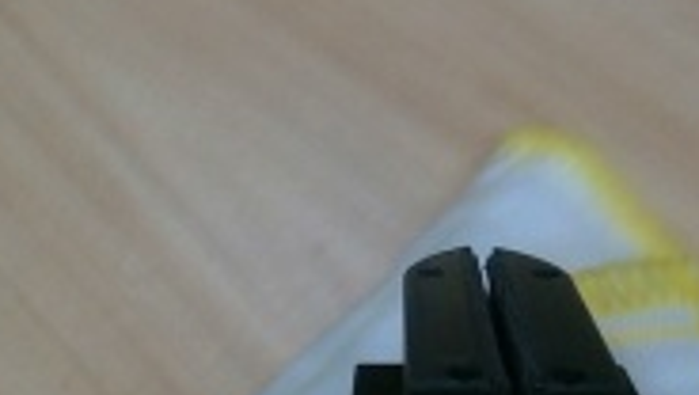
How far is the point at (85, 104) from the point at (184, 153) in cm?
2.6 cm
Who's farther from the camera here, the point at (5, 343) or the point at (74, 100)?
The point at (74, 100)
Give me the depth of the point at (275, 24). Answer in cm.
19.6 cm
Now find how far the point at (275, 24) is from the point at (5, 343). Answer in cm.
9.2 cm
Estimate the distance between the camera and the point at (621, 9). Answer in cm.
20.1 cm
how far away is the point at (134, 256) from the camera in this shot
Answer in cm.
16.2 cm
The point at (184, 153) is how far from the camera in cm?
17.6 cm
